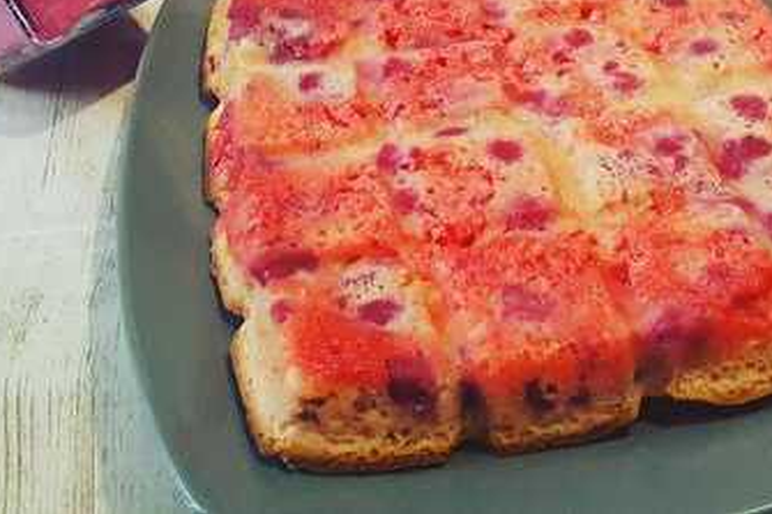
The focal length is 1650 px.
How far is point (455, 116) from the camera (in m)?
0.494
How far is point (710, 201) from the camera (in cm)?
46.5
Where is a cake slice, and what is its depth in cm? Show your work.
Pixel: (349, 372)
Edge pixels: (240, 328), (459, 416)
Apparent size = sqrt((459 - 240)^2 + (416 - 328)^2) = 236 px
Real size ≈ 6.1 cm
Distance from the camera = focal length * real size / apparent size = 1650 * 6.1 / 236 = 42.6 cm
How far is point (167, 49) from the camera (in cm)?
53.6
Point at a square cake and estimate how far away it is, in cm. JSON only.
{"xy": [542, 203], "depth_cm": 46.6}
